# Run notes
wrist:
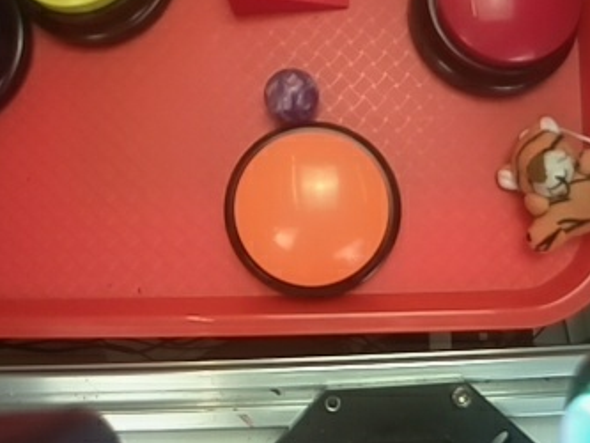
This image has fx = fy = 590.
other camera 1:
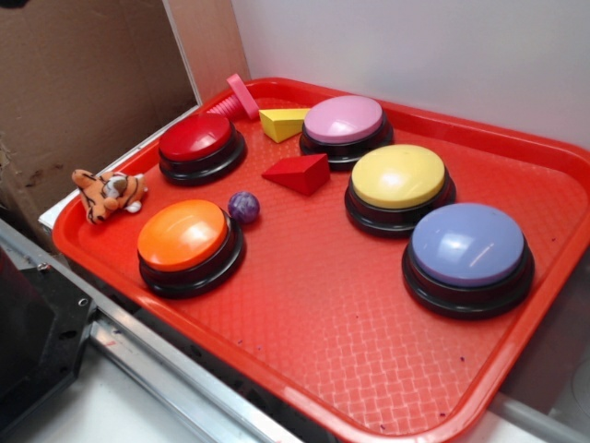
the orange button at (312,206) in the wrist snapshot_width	8.0cm.
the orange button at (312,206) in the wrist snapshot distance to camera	26.2cm.
